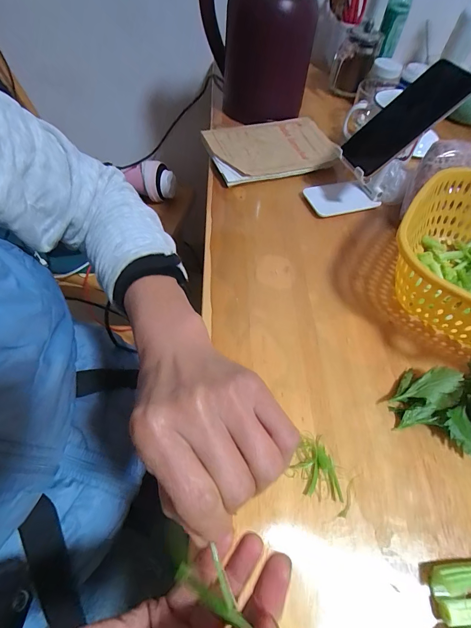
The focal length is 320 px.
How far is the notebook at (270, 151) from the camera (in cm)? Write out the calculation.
Edges: (211, 159), (331, 140)
Actual size ~ 20.5 cm
Size in the image = sqrt((331 - 211)**2 + (159 - 140)**2) = 121 px
Depth = focal length * actual size / size in the image = 320 * 20.5 / 121 = 54.2 cm
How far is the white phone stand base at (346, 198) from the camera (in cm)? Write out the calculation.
Edges: (313, 211), (380, 201)
Actual size ~ 10.3 cm
Size in the image = sqrt((380 - 313)**2 + (211 - 201)**2) = 68 px
Depth = focal length * actual size / size in the image = 320 * 10.3 / 68 = 48.5 cm
